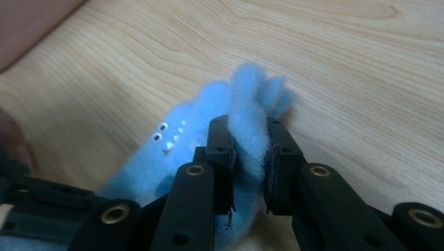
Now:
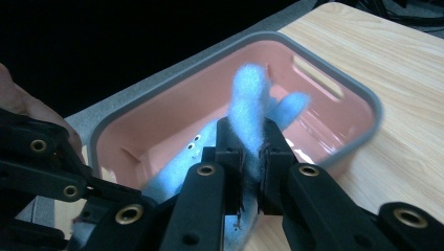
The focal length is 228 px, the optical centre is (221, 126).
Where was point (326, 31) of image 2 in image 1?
out of view
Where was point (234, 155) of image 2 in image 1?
on the gripper
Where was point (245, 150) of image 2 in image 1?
moved
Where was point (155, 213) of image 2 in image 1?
on the gripper
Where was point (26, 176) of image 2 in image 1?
moved
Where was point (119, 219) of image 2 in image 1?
on the gripper
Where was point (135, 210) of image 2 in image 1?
on the gripper
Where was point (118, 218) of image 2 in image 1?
on the gripper
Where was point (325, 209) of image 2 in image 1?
on the gripper
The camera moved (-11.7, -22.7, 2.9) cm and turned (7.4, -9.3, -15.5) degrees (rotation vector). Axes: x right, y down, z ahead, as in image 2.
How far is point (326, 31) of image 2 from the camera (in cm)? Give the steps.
In image 1: out of view, so can't triangulate
Depth ≈ 39.4 cm
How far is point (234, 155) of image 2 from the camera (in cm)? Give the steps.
In image 1: it moves with the camera, so can't triangulate
Depth ≈ 7.8 cm
